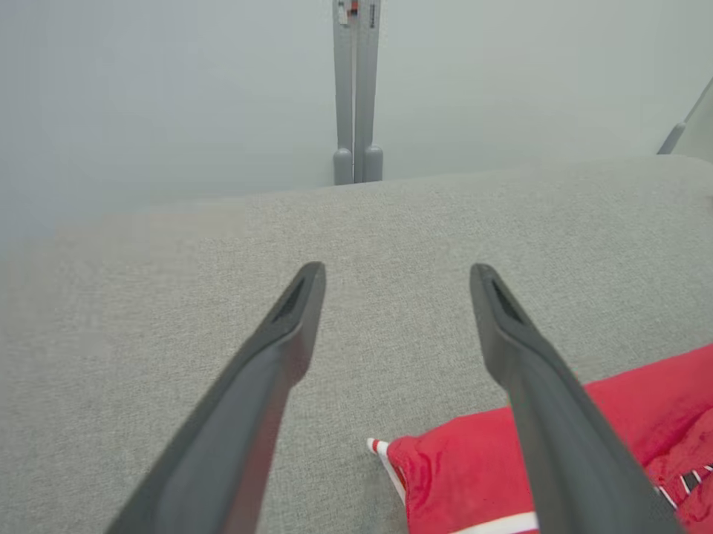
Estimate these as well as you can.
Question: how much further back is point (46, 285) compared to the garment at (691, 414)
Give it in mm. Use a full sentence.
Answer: Seen from the camera, point (46, 285) lies further off than the garment at (691, 414) by about 106 millimetres.

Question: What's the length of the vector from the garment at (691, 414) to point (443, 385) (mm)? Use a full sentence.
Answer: The segment joining the garment at (691, 414) and point (443, 385) has a length of 199 millimetres.

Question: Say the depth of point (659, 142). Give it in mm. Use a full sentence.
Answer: As far as I can tell, point (659, 142) is 989 millimetres from the camera.

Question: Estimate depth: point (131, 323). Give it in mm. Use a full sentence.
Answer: From the viewpoint of this photo, point (131, 323) is 329 millimetres away.

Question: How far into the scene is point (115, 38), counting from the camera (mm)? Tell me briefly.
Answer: From the lens, point (115, 38) is about 543 millimetres away.

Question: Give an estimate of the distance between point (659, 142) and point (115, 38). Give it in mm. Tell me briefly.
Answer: The estimated distance from point (115, 38) to point (659, 142) is 1355 millimetres.

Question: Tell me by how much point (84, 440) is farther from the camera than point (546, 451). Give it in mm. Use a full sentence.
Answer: The depth of point (84, 440) exceeds that of point (546, 451) by 207 millimetres.

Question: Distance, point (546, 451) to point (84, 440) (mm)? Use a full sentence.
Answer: The segment joining point (546, 451) and point (84, 440) has a length of 318 millimetres.

